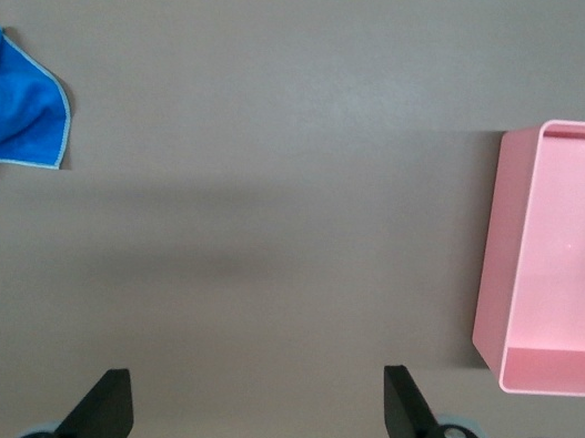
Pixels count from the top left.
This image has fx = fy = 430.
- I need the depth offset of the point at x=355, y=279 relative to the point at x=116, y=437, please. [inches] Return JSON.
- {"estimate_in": 18.0}
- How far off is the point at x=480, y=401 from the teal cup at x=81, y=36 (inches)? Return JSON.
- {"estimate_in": null}
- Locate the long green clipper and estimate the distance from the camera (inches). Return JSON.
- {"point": null, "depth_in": null}
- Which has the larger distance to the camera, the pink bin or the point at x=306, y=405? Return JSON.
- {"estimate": "point at x=306, y=405"}
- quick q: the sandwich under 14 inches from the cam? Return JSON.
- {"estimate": null}
